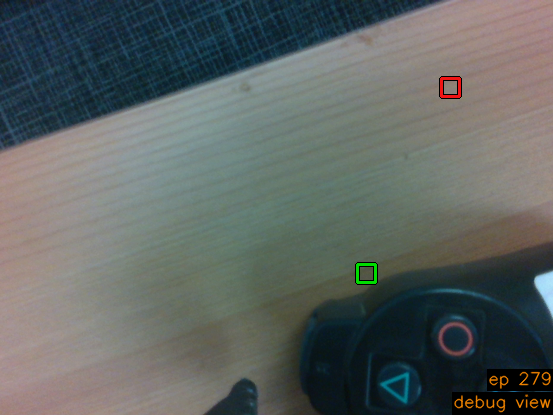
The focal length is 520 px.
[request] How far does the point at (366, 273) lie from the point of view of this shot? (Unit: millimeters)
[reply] Approx. 150mm
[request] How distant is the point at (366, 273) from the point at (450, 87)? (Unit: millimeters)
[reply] Approx. 58mm
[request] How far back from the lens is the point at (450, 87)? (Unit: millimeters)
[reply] Approx. 149mm
